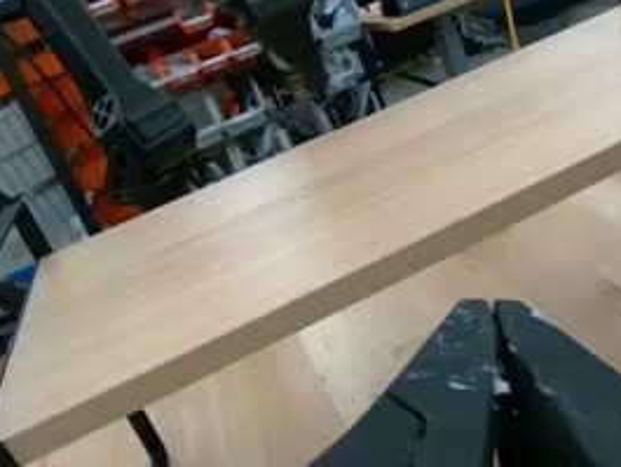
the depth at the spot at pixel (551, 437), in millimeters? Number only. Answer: 70
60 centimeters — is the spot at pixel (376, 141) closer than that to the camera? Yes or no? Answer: yes
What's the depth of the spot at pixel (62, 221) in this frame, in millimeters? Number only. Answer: 2888
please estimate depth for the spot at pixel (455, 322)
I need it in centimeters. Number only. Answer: 9.5
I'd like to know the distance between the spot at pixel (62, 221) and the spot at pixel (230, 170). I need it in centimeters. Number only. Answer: 80.4
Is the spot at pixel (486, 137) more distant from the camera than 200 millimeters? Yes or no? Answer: yes
